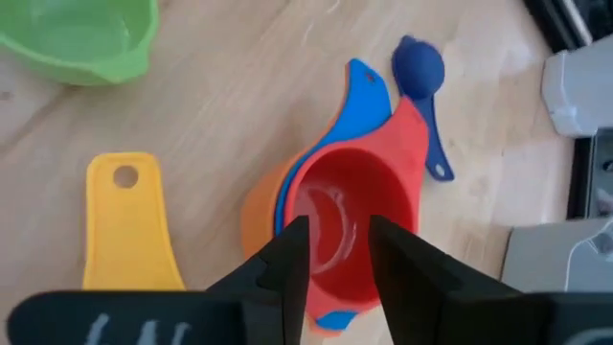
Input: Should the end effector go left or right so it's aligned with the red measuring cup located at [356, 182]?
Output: right
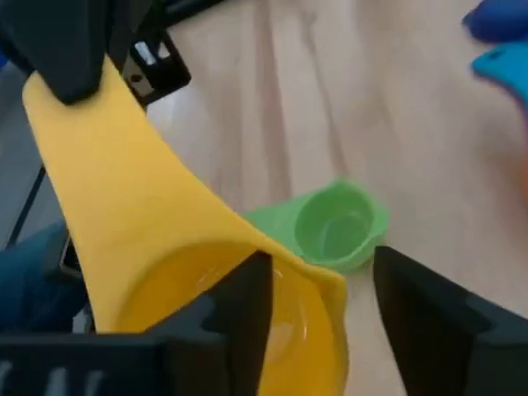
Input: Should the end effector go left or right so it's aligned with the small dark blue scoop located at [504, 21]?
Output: right
